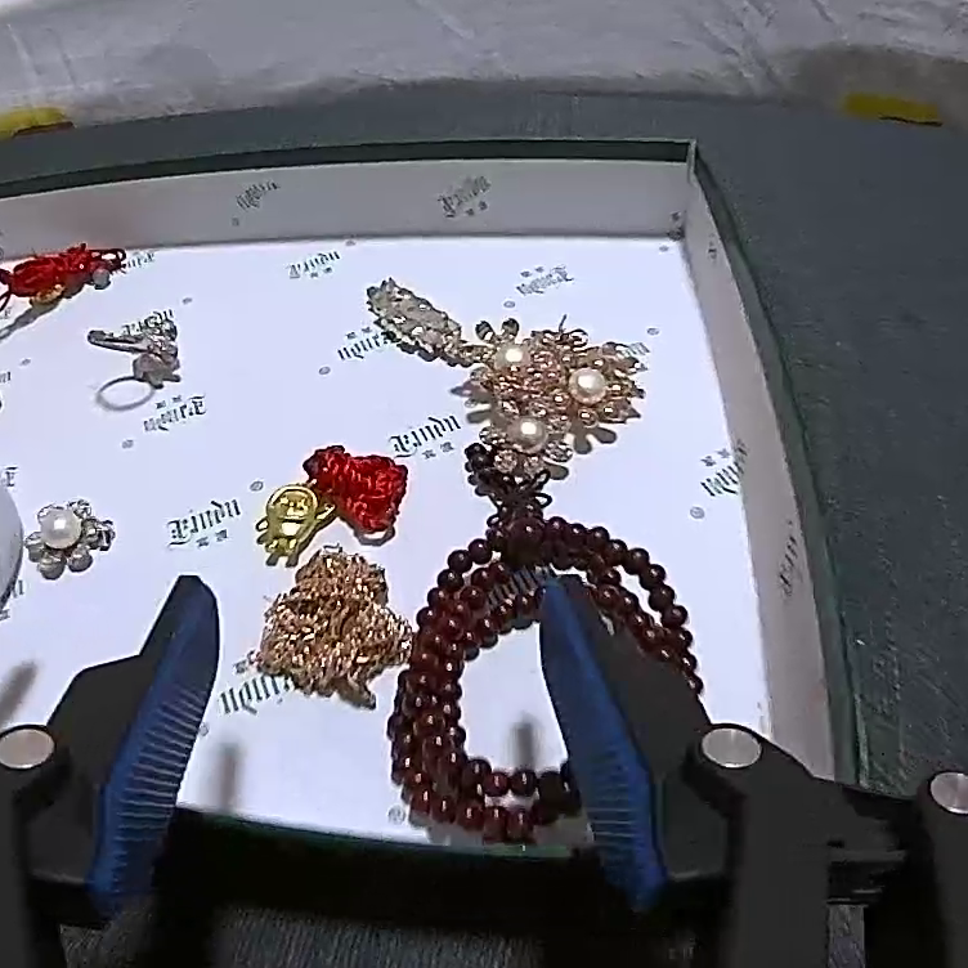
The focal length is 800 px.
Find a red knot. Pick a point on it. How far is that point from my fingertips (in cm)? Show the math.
Where the fingertips would meet: pixel (386, 618), depth ≈ 12.9 cm
Red knot: pixel (368, 492), depth ≈ 18.4 cm
Ahead = object depth - fingertip depth = 18.4 - 12.9 = 5.5 cm
Right of the fingertips ≈ -0.4 cm
Down from the fingertips ≈ -1.5 cm
Total distance = √(ahead² + right² + down²) = √(5.5² + (-0.4)² + (-1.5)²) = 5.7 cm
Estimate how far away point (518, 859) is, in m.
0.100
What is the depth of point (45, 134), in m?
0.500
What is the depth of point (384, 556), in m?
0.179
